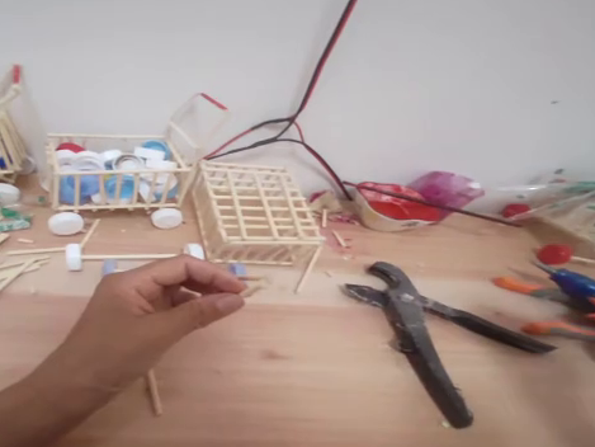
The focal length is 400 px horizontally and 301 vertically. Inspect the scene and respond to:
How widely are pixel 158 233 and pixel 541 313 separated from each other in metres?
0.411

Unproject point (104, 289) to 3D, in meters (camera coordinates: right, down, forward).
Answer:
(-0.107, 0.050, 0.208)

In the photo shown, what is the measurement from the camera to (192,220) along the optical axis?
1.434 ft

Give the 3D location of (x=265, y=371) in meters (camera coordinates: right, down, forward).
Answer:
(-0.025, 0.149, 0.309)

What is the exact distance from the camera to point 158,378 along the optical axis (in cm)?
27.1

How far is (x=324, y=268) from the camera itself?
447 millimetres

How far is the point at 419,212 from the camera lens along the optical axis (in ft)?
1.850

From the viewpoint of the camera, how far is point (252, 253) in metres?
0.413

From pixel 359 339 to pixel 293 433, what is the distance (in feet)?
0.390

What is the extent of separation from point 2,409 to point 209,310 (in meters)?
0.123

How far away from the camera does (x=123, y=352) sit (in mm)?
192

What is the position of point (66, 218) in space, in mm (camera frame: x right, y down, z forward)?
(-213, -7, 336)

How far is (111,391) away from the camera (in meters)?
0.185

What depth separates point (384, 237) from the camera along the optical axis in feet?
1.790

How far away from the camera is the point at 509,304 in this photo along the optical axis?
0.503 metres
